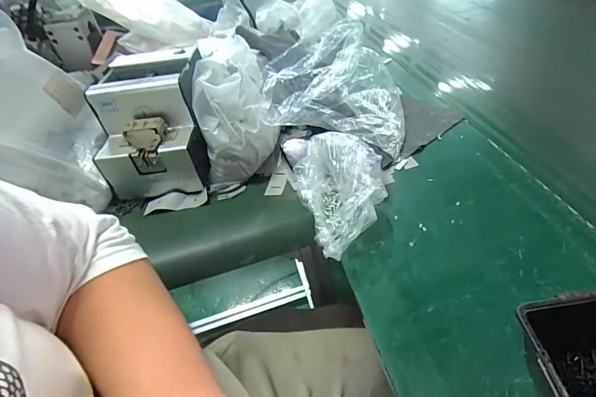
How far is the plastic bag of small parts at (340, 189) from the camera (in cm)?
47.5
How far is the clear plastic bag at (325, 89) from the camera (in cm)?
58.9
